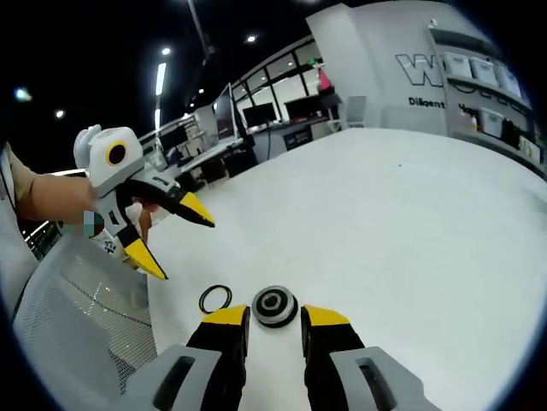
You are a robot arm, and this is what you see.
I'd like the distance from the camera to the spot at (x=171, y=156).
3087 mm
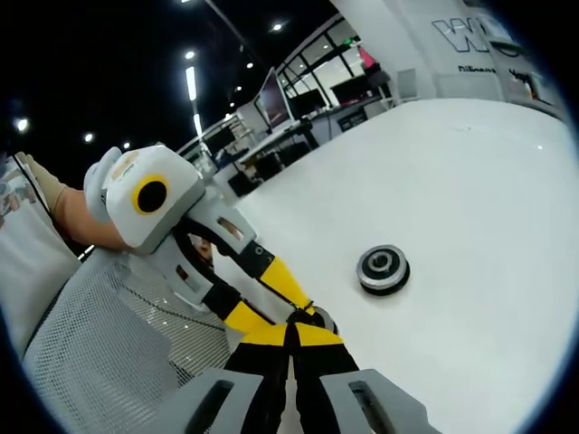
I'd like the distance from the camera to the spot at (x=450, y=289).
102 mm
